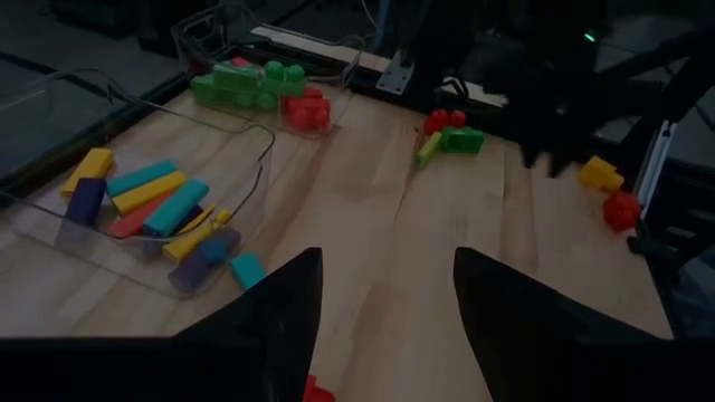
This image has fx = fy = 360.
[request] If a card slides sideways across the lens and the blue block at (127, 182) is still visible after the cyan block at (247, 268) is hidden, which side did the card come from, left or right?
Options: right | left
[reply] right
[request] If the camera were rotated 180 degrees about its viewing axis, would the cyan block at (247, 268) appear to the left of the gripper?
Options: no | yes
[reply] no
[request] Which side of the blue block at (127, 182) do I nudge, left or right, so it ends up farther from the middle of the image?
Options: left | right
[reply] right
